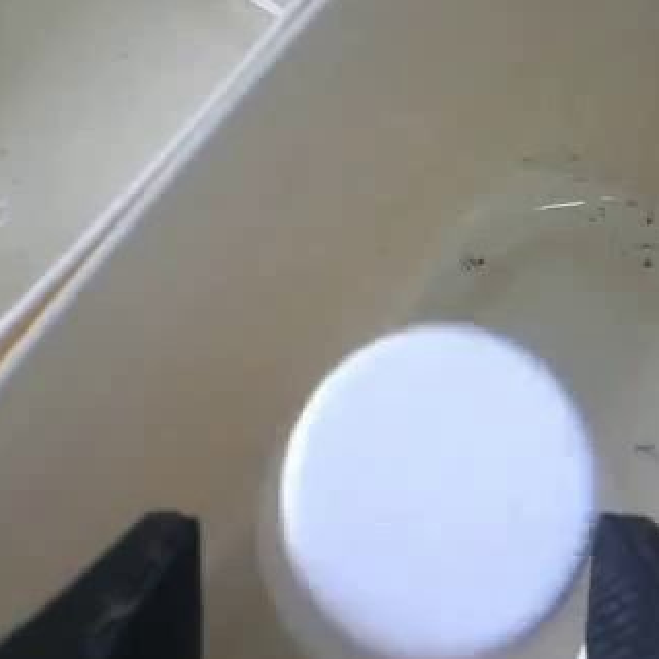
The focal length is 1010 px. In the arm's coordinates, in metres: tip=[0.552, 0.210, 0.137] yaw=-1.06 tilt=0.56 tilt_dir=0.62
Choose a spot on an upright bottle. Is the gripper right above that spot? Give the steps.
Upright bottle: at (433, 505)
Where the gripper would land: (400, 583)
Offset right in the image ≈ 0.004 m
Offset up in the image ≈ 0.009 m
Image right, in the arm's axes = (cos(yaw), sin(yaw)) = (cos(-1.06), sin(-1.06)) = (0.489, -0.872)
Image up, in the arm's axes = (-sin(yaw), cos(yaw)) = (0.872, 0.489)
Move = offset right × image right + offset up × image up = 0.004 × (0.489, -0.872) + 0.009 × (0.872, 0.489) = (0.010, 0.001) m
New position = tip + move = (0.552, 0.210) + (0.010, 0.001) = (0.562, 0.211) m
Length of the move = √(0.010² + 0.001²) = 0.010 m
Lined up (within 0.02 m)? 0.010 < 0.02, so yes
